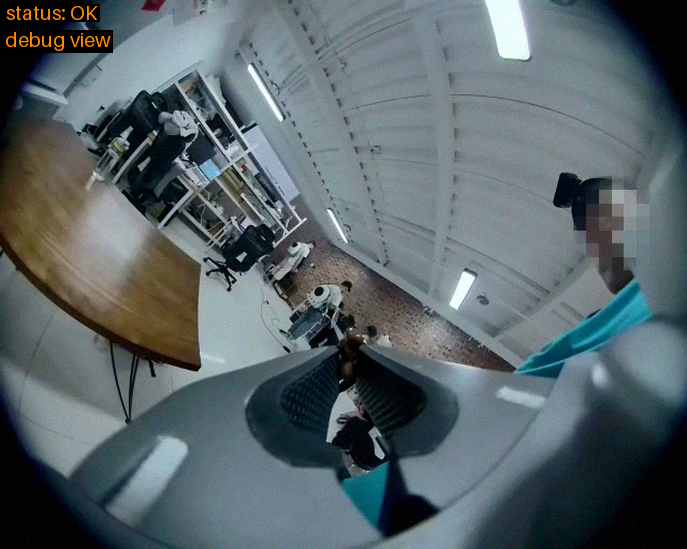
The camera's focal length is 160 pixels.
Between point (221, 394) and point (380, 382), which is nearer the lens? Point (221, 394).
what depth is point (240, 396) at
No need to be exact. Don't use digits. Five centimetres.
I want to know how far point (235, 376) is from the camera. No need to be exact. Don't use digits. Six centimetres.
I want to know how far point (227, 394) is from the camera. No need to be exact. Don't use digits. Five centimetres.
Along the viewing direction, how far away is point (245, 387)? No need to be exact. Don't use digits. Five centimetres.
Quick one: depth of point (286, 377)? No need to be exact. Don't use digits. Six centimetres.
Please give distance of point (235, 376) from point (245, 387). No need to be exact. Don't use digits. One centimetre.
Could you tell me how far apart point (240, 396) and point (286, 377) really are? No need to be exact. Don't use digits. Two centimetres.
